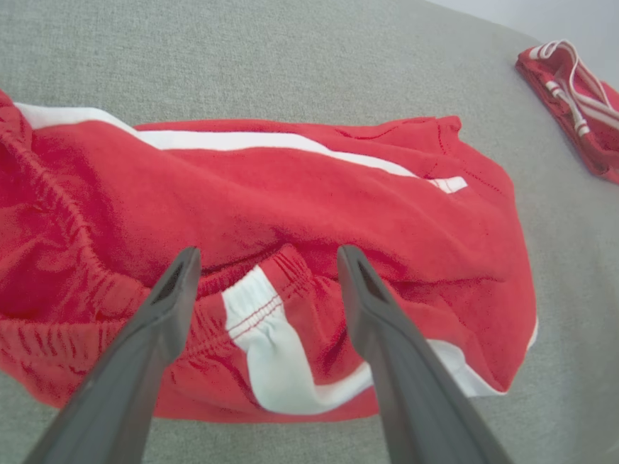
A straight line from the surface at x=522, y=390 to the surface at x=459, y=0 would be 0.666 meters long.
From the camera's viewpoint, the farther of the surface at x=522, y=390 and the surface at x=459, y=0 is the surface at x=459, y=0.
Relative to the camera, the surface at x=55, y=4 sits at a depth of 0.186 meters.
